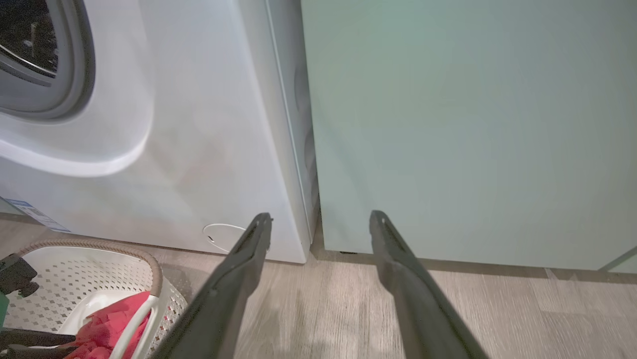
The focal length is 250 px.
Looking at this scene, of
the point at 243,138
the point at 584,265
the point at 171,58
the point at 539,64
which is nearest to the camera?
the point at 539,64

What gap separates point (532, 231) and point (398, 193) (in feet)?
0.587

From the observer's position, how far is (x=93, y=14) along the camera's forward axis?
0.589 feet

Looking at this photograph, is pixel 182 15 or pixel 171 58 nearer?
pixel 182 15

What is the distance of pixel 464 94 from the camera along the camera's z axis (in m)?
0.175

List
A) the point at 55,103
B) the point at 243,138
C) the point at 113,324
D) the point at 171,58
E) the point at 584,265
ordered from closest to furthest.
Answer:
the point at 171,58, the point at 243,138, the point at 55,103, the point at 113,324, the point at 584,265

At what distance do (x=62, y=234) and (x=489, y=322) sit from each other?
3.012 feet

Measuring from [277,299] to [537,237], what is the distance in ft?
1.292

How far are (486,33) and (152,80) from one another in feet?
0.802

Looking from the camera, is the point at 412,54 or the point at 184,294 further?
the point at 184,294

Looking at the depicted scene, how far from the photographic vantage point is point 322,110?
0.659ft

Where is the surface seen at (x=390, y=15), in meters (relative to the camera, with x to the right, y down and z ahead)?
(0.045, -0.101, 0.145)

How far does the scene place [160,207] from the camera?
0.355 metres

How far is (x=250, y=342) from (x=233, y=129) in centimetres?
34.4

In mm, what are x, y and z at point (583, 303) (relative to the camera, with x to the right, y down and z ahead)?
(454, 206, 390)

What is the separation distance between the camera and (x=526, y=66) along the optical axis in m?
0.155

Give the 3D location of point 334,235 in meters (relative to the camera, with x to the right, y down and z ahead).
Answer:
(0.024, 0.076, 0.348)

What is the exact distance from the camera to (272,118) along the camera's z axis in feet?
0.702

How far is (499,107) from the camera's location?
17.8 cm

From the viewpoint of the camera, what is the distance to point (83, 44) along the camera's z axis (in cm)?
20.0

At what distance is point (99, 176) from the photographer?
320 mm

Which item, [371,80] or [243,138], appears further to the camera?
[243,138]

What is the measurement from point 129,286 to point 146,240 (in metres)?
0.085
